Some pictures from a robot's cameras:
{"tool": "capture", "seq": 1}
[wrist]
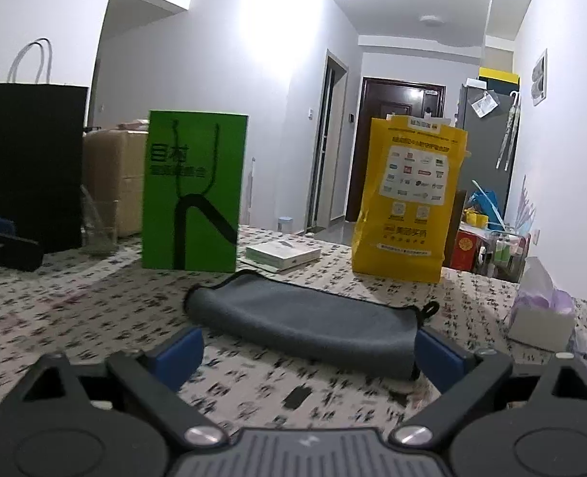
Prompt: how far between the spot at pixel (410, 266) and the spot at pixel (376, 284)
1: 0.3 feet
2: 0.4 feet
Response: 1

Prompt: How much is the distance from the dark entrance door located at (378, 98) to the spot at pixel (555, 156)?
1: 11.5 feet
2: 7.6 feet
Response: 1

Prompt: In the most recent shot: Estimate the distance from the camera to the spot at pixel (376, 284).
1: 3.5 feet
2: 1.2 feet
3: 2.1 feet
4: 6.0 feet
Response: 3

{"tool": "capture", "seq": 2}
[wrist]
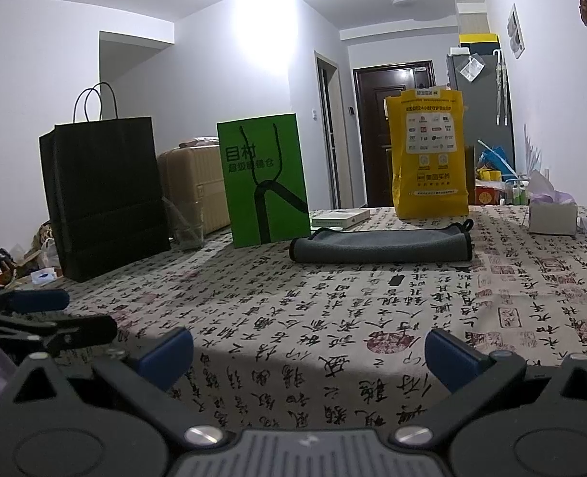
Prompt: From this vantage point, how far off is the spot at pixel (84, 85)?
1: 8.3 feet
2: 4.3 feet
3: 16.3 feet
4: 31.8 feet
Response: 1

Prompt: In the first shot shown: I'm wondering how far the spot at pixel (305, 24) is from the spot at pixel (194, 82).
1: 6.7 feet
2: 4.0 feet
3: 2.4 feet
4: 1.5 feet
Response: 2

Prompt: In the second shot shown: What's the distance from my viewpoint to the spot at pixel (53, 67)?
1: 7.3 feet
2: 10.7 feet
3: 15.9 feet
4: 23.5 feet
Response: 1

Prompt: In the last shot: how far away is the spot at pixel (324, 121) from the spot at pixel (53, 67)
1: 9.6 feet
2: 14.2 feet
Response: 1

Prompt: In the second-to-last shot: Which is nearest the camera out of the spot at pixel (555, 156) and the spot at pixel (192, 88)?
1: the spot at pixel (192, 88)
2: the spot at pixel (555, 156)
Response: 2

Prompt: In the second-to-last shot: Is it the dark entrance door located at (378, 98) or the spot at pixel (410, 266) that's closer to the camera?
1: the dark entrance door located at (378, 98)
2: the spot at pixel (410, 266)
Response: 2

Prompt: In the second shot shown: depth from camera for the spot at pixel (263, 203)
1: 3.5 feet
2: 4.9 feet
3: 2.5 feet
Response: 3

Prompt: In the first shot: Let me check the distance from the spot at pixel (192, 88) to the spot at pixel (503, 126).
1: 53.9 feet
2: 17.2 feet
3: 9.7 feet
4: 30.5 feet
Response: 3

